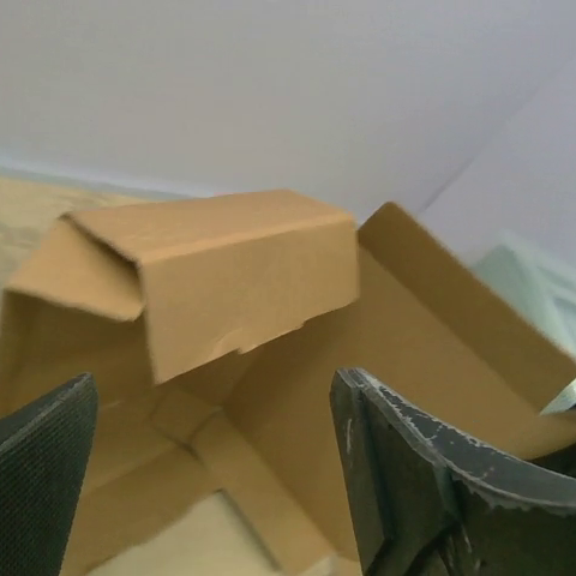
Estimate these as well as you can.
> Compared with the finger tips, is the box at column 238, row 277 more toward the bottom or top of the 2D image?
top
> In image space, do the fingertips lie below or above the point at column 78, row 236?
below
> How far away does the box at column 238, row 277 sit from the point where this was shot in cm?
27.0 centimeters
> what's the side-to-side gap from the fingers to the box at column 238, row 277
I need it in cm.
0.2 centimeters to the right
